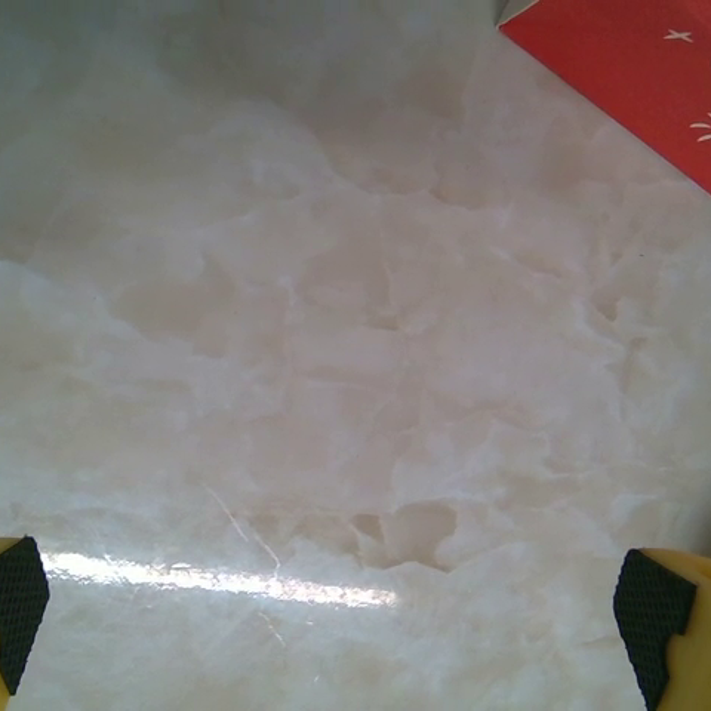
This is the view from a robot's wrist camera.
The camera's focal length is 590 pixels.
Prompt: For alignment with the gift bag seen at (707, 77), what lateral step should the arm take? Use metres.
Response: Estimate: 0.101 metres to the right.

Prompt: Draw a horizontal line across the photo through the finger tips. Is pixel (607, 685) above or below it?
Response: In the photo, pixel (607, 685) is below the finger tips.

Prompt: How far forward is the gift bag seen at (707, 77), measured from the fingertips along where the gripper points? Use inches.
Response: About 4.1 inches along the axis.

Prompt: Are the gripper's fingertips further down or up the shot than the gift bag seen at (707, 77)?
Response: The gripper's fingertips are further down in the shot.

